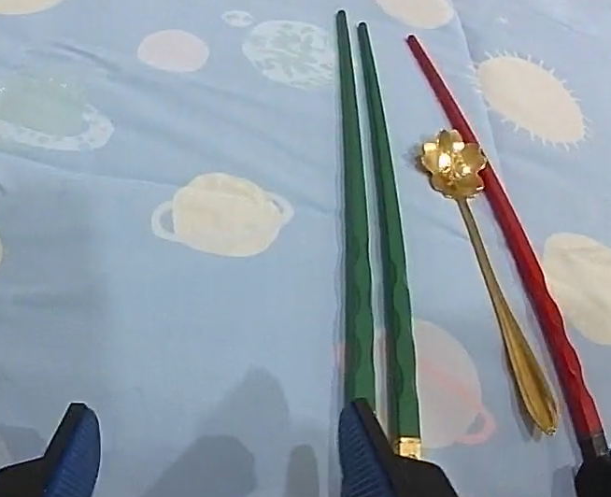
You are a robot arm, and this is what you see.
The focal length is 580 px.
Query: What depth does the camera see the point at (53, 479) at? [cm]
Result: 8.3 centimeters
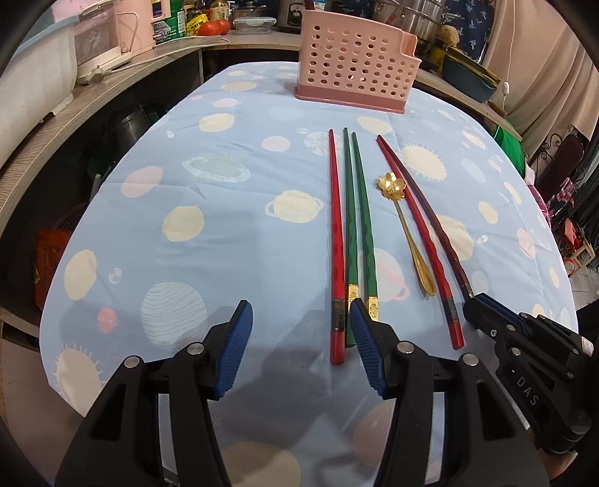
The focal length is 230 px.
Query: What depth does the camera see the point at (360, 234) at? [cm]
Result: 17.2 centimeters
